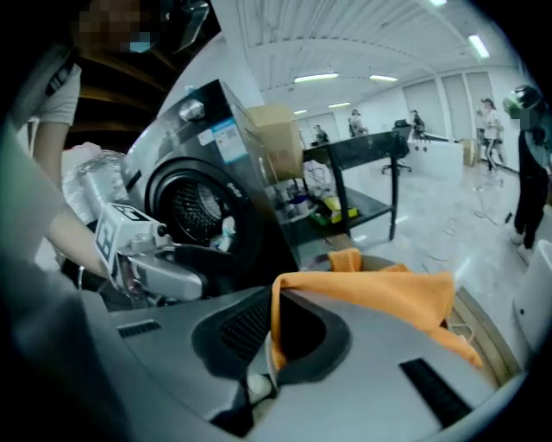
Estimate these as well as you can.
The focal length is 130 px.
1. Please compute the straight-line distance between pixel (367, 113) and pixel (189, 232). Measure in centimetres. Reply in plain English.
The Euclidean distance from pixel (367, 113) to pixel (189, 232) measures 608.4 centimetres.
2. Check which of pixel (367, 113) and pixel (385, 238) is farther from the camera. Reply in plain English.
In terms of distance to the camera, between pixel (367, 113) and pixel (385, 238) the larger belongs to pixel (367, 113).
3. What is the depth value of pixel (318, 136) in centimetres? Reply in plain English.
From the lens, pixel (318, 136) is about 403.9 centimetres away.
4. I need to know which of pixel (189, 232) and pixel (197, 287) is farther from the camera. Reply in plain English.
Ranking pixel (189, 232) and pixel (197, 287) by depth, the farther comes out as pixel (189, 232).
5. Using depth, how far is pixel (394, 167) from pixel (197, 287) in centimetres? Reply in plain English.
The Euclidean distance from pixel (394, 167) to pixel (197, 287) measures 102.2 centimetres.
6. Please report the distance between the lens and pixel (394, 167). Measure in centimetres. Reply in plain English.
The picture puts pixel (394, 167) at a depth of 60.8 centimetres.
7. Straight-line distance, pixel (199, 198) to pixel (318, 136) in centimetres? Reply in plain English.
In the real scene, pixel (199, 198) and pixel (318, 136) are separated by 474.1 centimetres, point to point.
